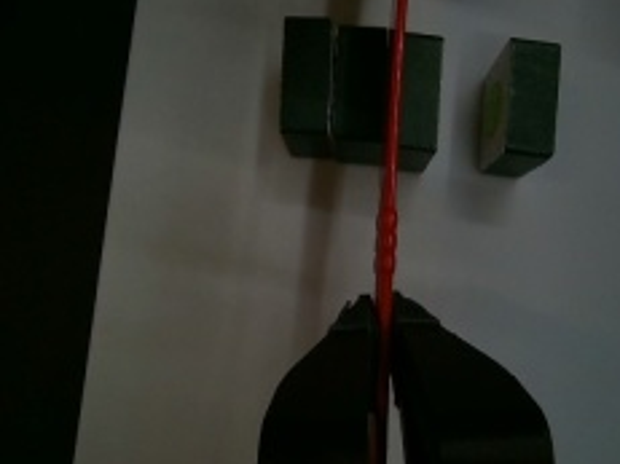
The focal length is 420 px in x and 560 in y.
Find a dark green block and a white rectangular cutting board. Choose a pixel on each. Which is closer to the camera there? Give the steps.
Dark green block: pixel (522, 92), depth ≈ 18.2 cm
White rectangular cutting board: pixel (226, 256), depth ≈ 21.4 cm
Comparison: 18.2 < 21.4
Closer to the camera: dark green block
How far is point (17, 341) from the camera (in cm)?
21.0
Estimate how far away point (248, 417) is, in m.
0.211
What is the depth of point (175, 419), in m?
0.210
